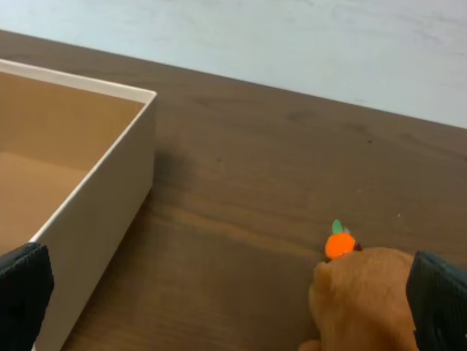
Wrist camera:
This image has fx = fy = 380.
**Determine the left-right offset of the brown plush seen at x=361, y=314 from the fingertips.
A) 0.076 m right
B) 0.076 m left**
A

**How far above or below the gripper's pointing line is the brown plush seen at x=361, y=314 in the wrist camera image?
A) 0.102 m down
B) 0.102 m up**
A

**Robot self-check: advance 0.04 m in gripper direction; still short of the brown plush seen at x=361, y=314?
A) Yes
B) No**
A

